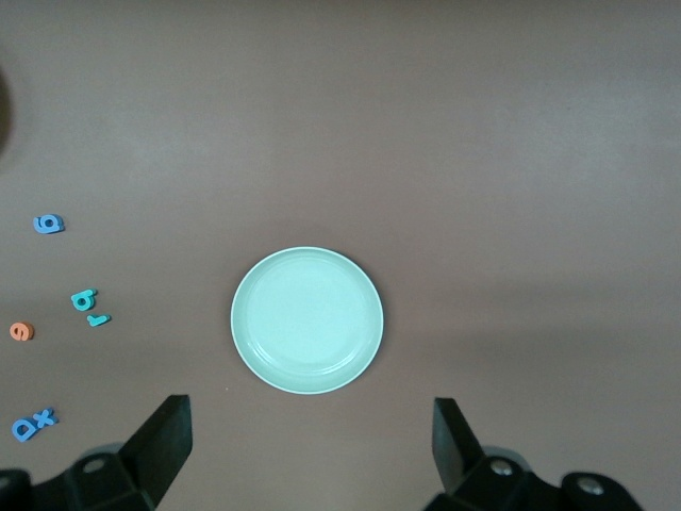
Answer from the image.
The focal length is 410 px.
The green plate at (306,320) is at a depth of 55.5 cm.
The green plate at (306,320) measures 20.0 cm across.
